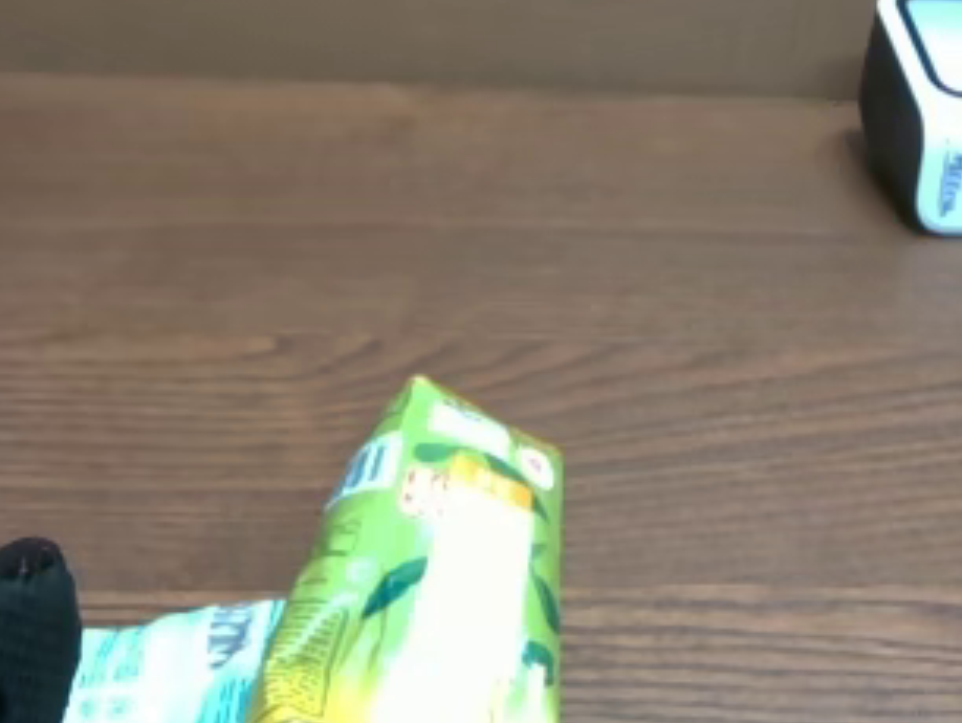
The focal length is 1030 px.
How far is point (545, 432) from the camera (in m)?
0.361
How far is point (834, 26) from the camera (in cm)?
61.7
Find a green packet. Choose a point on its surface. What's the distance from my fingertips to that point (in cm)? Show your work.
Where the fingertips would meet: pixel (584, 599), depth ≈ 9.5 cm
Green packet: pixel (407, 711), depth ≈ 22.1 cm
Ahead = object depth - fingertip depth = 22.1 - 9.5 = 12.6 cm
Right of the fingertips ≈ -4.0 cm
Down from the fingertips ≈ 6.9 cm
Straight-line distance = sqrt(ahead^2 + right^2 + down^2) = sqrt(12.6^2 + (-4.0)^2 + 6.9^2) = 14.9 cm
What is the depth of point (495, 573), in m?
0.252
